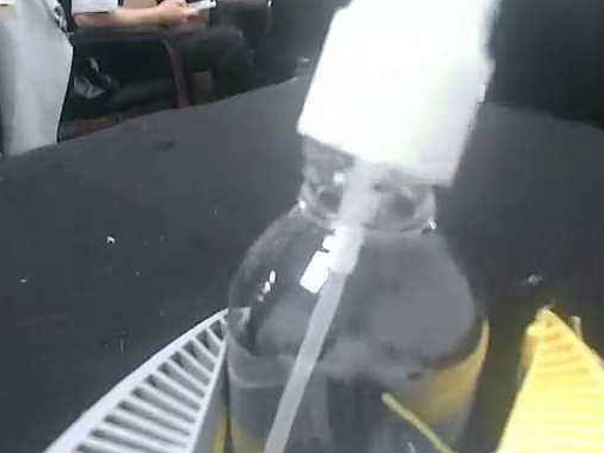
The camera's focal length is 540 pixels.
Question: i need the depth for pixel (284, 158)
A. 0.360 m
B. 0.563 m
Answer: A.

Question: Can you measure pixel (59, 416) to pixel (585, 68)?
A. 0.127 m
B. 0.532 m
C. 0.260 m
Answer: B.

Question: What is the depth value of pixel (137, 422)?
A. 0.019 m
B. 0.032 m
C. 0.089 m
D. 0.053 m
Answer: C.

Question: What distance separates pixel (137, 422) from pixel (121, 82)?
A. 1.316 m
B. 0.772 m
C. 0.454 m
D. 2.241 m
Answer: A.

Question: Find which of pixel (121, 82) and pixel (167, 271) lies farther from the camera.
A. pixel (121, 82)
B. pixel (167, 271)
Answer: A.

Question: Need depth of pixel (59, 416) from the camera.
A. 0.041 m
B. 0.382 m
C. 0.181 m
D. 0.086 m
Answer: C.

